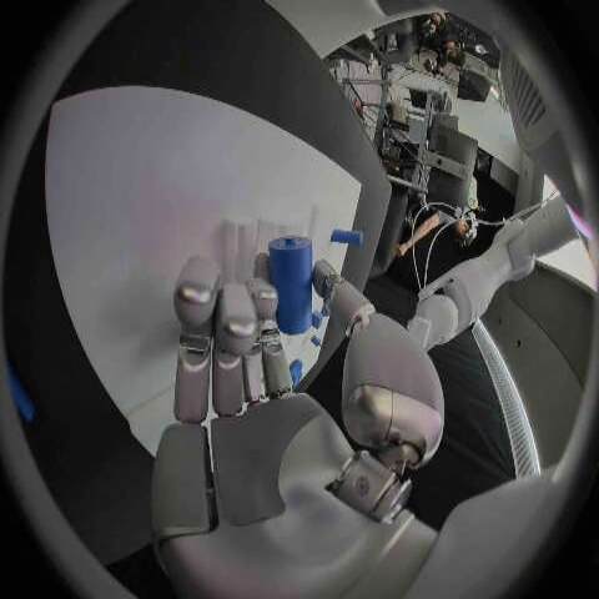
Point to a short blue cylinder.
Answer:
(290, 281)

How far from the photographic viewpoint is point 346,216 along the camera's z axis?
274 mm

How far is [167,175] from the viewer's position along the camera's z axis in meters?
0.069

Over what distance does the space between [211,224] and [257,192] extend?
0.044 m

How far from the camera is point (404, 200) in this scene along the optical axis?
110.9 cm

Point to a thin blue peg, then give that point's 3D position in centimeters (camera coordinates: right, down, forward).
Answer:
[348,236], at (7.6, -7.0, 22.2)

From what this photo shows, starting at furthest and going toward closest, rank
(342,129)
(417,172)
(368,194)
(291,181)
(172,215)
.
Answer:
(417,172) > (368,194) > (342,129) > (291,181) > (172,215)

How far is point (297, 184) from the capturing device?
0.154 m

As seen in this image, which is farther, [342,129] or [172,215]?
[342,129]

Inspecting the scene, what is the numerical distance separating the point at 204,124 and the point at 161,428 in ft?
0.683

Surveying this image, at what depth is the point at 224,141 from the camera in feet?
0.282

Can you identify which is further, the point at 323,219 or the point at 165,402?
the point at 323,219

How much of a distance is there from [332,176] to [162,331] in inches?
9.02

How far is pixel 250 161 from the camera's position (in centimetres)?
10.7

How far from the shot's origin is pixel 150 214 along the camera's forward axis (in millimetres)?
70

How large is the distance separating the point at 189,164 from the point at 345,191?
8.95 inches

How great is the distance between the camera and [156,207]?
7.1 centimetres

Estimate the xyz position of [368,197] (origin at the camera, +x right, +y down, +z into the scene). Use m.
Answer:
(0.175, -0.192, 0.348)

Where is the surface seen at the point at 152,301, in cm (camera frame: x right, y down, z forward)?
(-9.4, 0.1, 8.7)
